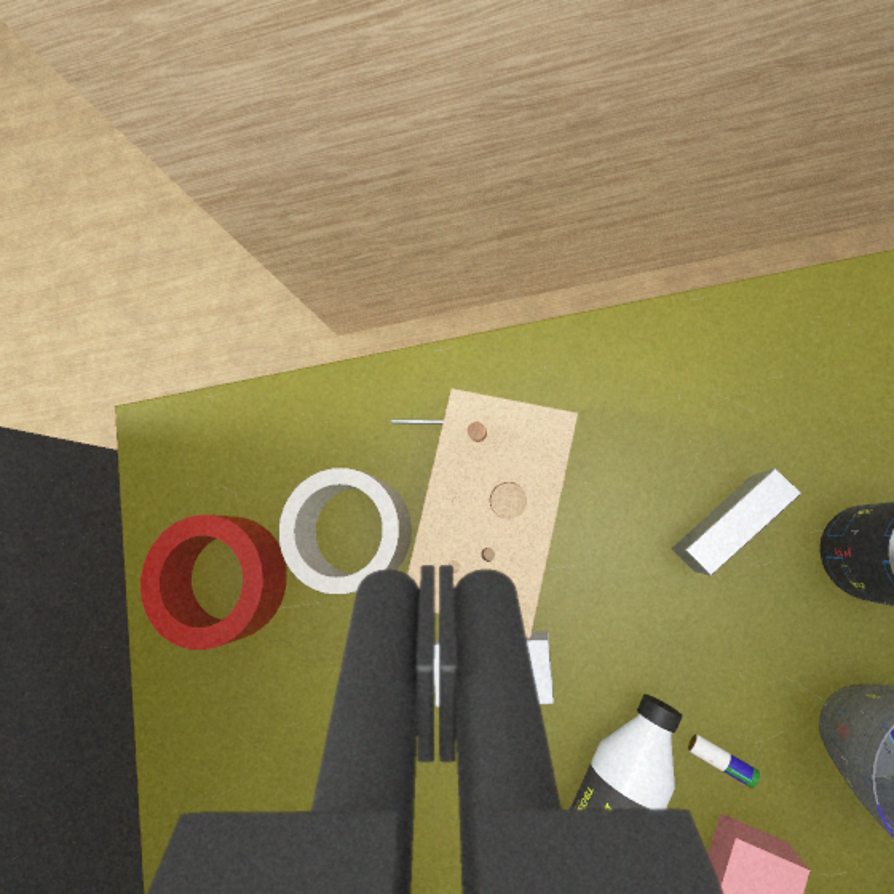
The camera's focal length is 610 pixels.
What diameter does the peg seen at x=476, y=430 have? 0.6 in.
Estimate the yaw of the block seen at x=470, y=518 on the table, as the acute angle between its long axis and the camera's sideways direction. 77 deg.
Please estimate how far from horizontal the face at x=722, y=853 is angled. 89 deg.
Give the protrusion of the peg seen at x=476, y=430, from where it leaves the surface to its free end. 0.4 in.
